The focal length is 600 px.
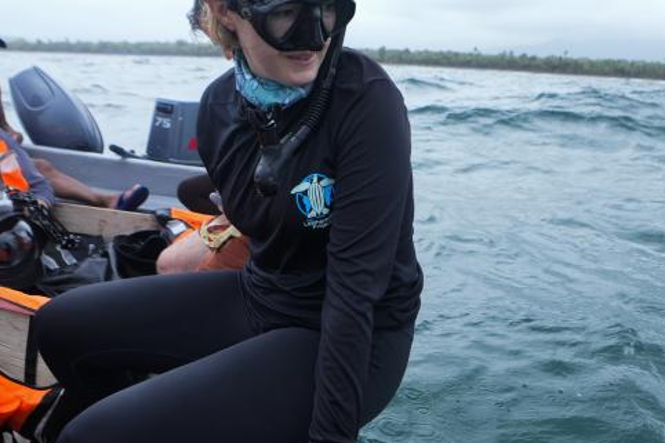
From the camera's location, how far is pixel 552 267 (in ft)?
17.1

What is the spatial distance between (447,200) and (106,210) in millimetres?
4814

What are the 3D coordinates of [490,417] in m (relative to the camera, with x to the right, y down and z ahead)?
(0.88, 1.08, 3.26)

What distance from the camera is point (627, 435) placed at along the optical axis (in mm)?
2976

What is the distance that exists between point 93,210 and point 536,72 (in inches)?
2556

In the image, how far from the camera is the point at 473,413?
331cm

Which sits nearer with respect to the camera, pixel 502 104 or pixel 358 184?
pixel 358 184

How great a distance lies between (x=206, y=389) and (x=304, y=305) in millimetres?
340

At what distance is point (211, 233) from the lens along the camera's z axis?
250 centimetres

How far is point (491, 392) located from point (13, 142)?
3284 millimetres

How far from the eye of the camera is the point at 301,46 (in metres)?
1.47

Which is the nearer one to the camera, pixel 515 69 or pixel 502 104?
pixel 502 104

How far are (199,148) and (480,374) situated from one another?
2.47 metres

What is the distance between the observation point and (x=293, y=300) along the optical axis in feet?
5.58

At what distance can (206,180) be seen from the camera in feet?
13.3

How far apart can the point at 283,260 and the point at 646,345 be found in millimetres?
3108

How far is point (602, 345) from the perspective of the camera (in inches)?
151

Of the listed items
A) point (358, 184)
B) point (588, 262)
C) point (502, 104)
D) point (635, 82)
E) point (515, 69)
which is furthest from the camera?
point (515, 69)

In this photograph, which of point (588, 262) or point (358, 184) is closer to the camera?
point (358, 184)

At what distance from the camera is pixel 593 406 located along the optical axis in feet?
10.6

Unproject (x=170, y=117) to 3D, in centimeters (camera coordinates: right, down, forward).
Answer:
(-158, -104, 611)

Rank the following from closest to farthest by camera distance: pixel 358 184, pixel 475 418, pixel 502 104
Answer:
pixel 358 184 → pixel 475 418 → pixel 502 104

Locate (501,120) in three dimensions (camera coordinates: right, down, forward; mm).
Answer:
(4597, -2734, 15613)
